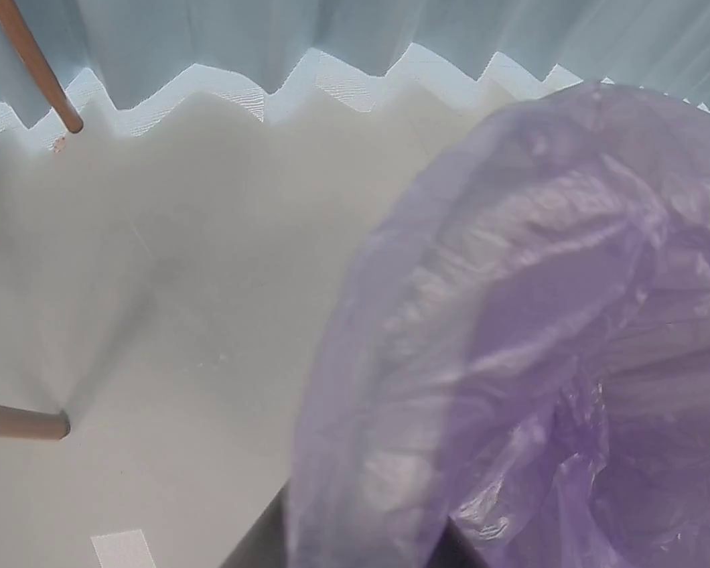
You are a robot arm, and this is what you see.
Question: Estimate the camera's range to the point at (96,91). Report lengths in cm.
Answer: Roughly 43.1 centimeters.

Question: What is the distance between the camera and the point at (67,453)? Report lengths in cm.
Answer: Close to 28.6 centimeters.

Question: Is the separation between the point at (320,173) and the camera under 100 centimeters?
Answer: yep

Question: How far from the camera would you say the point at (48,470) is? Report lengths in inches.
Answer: Depth: 10.7 inches.

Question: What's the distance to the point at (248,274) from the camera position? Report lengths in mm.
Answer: Roughly 401 millimeters.

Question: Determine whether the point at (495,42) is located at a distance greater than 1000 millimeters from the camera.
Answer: nope

